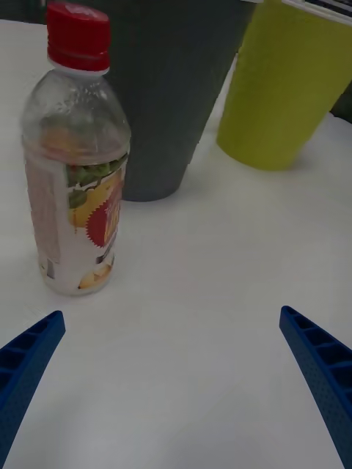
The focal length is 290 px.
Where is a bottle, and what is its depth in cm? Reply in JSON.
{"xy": [72, 157], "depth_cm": 16.5}
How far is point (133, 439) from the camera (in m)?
0.200
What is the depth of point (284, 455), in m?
0.211
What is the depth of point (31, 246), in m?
0.292
